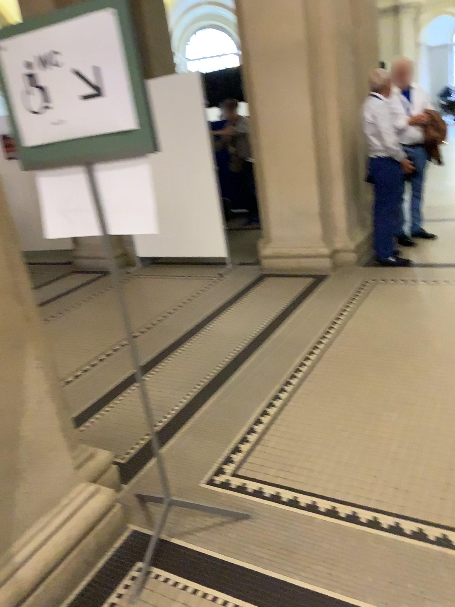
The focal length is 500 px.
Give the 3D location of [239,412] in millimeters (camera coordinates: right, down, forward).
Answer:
(59, 593, 2701)

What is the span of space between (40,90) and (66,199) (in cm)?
32

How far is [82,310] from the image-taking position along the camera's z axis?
4.64m

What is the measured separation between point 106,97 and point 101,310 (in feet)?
11.2

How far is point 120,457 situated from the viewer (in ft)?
8.12

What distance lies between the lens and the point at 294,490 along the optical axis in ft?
6.86

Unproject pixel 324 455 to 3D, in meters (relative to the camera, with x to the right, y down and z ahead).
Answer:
(0.43, 0.69, 2.28)

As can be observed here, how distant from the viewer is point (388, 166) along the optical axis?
4340 mm

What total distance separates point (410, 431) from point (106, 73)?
1.95 m

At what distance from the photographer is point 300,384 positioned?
2.88 meters

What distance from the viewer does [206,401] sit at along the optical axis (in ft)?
9.37

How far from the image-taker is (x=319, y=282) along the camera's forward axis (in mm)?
4473

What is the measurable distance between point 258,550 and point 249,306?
99.1 inches

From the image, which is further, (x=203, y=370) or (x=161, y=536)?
(x=203, y=370)

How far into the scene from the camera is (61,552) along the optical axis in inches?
69.1

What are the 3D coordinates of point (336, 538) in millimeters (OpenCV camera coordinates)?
(393, 859, 1834)

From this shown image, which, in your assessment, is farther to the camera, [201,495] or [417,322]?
[417,322]

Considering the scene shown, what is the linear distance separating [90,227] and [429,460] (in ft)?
5.45

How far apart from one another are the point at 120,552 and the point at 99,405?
114cm

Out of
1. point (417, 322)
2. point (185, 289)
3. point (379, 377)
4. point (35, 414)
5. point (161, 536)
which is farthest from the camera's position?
point (185, 289)

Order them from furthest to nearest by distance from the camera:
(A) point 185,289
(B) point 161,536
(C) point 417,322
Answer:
(A) point 185,289 → (C) point 417,322 → (B) point 161,536

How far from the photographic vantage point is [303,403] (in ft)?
8.84
